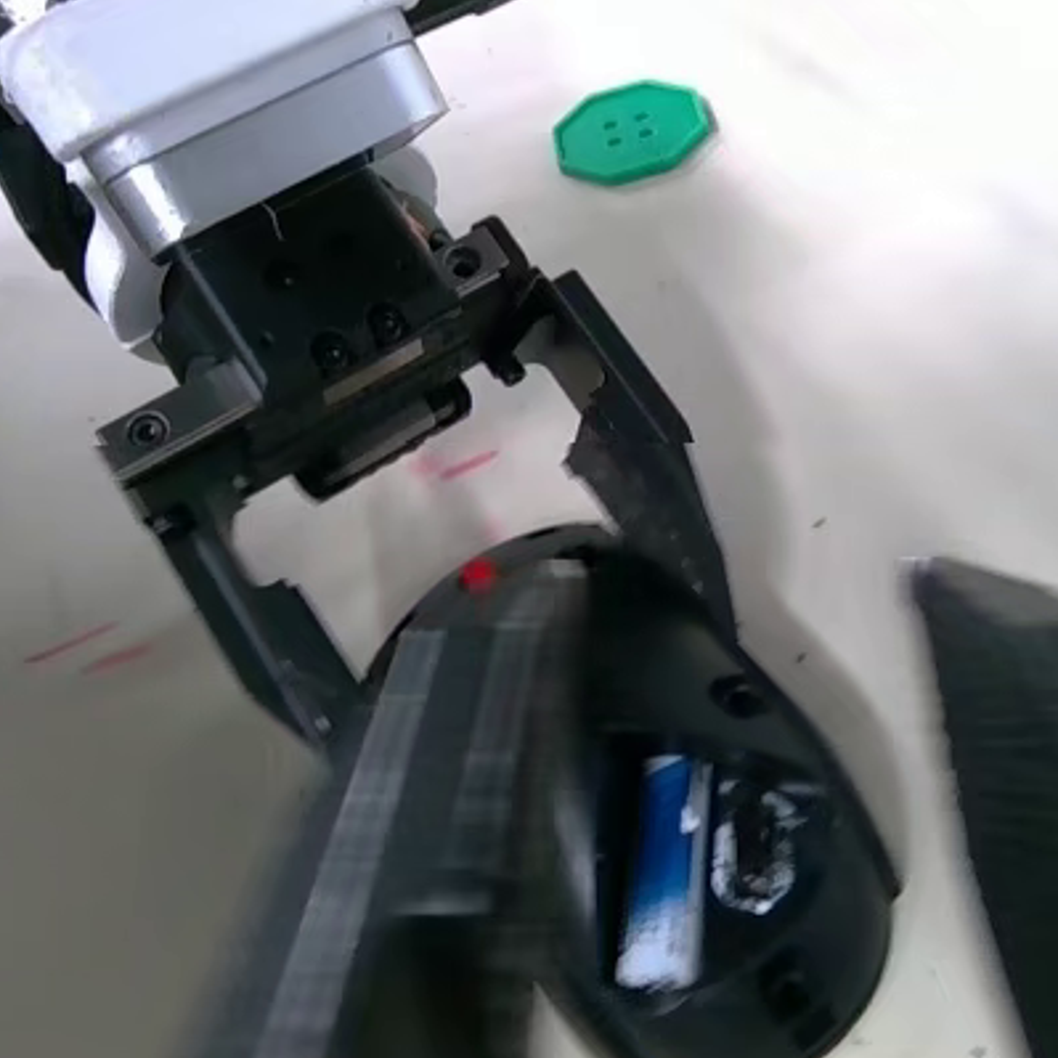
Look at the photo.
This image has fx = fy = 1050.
The battery measures 1.1 cm across.
The receiver is at a depth of 15.3 cm.
The estimate for the length of the battery is 3.4 cm.
